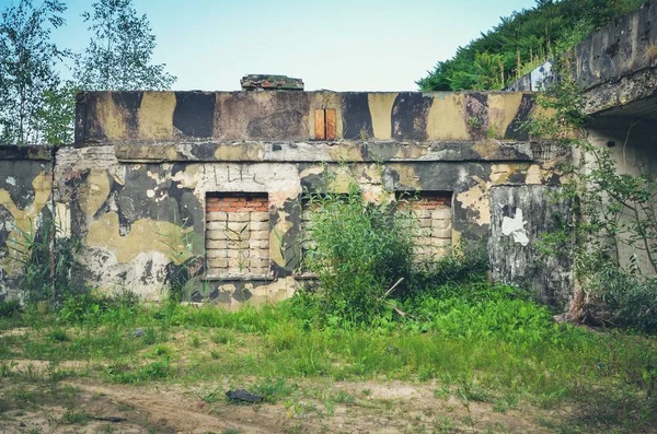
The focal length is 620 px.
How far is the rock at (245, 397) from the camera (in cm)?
443.6
